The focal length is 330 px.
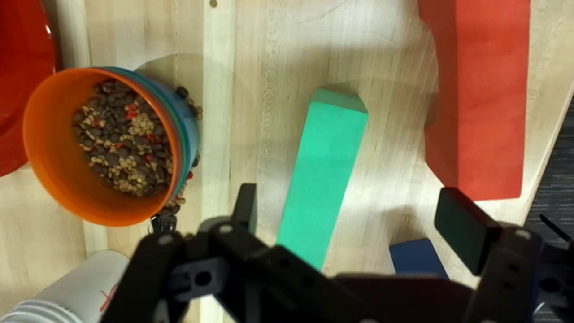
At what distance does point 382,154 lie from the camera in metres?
0.280

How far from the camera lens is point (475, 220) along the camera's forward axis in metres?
0.128

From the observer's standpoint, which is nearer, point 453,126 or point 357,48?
point 453,126

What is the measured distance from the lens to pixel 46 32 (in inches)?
10.54

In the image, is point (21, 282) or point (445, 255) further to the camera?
point (21, 282)

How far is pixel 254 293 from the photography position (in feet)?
0.306

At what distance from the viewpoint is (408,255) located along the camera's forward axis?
0.947 ft

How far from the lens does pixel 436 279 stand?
0.312 ft

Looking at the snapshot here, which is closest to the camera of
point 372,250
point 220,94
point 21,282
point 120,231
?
point 220,94

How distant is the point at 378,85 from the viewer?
263 millimetres

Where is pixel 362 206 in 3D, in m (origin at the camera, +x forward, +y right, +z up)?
(0.298, 0.068, -0.041)

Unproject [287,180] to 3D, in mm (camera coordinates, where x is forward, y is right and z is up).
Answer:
(300, 0, -17)

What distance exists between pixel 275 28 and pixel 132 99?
0.407 ft

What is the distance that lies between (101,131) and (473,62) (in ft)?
0.890

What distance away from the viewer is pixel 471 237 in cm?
13.1

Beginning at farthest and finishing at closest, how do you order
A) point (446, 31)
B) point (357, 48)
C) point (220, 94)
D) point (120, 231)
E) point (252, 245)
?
point (120, 231) > point (220, 94) > point (357, 48) > point (446, 31) > point (252, 245)

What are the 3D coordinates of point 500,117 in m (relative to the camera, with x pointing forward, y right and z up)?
(0.188, 0.121, 0.025)

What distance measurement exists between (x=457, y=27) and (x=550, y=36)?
4.50 inches

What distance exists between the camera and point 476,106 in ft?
0.616

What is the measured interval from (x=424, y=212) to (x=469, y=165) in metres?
0.104

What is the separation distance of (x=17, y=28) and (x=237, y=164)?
22.7 cm

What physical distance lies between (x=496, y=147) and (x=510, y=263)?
12.3 cm

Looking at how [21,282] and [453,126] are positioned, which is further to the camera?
[21,282]
